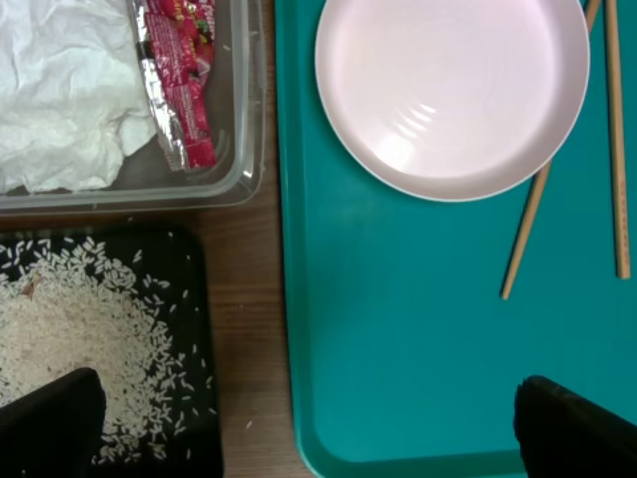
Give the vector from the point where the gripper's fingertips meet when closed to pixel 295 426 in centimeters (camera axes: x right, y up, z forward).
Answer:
(-1.4, -10.1, 21.4)

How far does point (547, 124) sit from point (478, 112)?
49 mm

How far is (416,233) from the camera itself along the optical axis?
313 millimetres

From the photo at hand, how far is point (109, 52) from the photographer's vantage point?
0.262 metres

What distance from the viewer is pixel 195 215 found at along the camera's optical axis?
0.994 feet

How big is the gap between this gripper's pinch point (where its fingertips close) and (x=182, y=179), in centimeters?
21.7

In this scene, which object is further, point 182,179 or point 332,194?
point 332,194

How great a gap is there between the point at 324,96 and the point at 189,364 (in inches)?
8.28

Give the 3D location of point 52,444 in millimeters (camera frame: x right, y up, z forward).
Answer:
(-48, -37, 77)

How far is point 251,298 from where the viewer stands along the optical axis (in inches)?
12.23

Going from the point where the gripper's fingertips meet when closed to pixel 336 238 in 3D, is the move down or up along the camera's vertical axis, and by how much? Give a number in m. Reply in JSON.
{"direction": "up", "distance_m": 0.034}

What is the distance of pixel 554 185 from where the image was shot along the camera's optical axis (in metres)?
0.318

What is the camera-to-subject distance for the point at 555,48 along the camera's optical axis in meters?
0.300

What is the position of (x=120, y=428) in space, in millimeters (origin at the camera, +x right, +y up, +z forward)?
(-143, -137, 307)

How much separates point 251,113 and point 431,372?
0.229m

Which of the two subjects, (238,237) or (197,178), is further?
(238,237)

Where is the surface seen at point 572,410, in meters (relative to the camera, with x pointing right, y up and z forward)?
(0.045, -0.031, 0.077)

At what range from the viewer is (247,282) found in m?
0.310

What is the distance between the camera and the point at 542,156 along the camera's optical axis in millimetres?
300

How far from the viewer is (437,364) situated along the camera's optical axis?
0.322m

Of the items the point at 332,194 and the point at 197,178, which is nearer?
the point at 197,178

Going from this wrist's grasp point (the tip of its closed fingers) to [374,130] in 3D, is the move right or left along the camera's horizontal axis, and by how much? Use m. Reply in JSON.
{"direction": "right", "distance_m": 0.042}

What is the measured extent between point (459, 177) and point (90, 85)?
25.1 centimetres

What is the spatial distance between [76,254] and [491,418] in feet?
1.076

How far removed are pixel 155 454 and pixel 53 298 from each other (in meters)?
0.135
